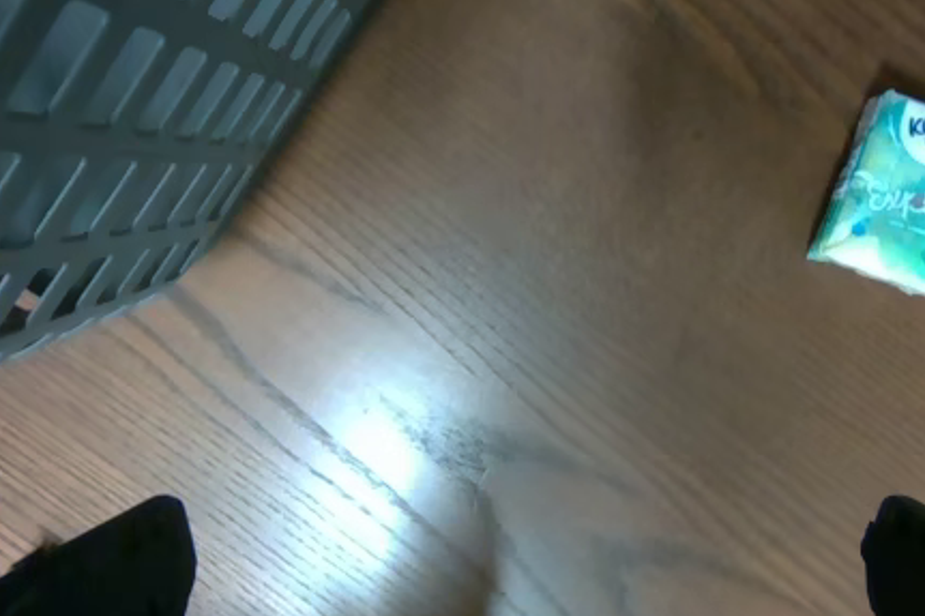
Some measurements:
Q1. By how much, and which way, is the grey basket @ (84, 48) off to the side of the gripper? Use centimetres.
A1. Left: 9.6 centimetres.

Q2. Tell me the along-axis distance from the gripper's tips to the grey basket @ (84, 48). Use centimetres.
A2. 9.1 centimetres.

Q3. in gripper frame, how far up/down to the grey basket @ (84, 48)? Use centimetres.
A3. Up: 5.4 centimetres.

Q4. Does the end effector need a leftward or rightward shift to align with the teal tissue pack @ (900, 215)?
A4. Right.

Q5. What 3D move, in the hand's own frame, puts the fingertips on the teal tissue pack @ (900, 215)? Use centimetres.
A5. Right: 15.5 centimetres, down: 2.4 centimetres and forward: 19.9 centimetres.

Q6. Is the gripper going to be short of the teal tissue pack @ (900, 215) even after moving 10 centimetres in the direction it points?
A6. Yes.

